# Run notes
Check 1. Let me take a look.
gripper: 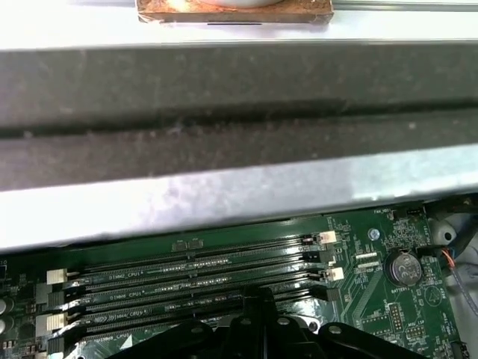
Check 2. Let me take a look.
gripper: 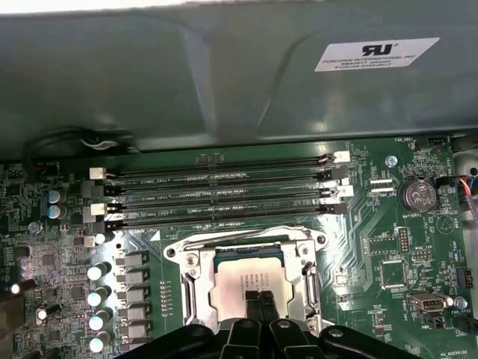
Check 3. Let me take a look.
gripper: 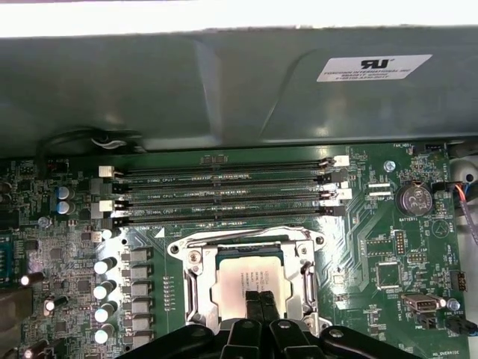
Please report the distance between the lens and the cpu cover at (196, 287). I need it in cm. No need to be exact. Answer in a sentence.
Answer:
I'd estimate 18cm.
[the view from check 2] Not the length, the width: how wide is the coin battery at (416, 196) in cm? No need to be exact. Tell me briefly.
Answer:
The coin battery at (416, 196): about 2cm.
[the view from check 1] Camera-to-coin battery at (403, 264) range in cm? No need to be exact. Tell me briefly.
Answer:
Depth: 18cm.
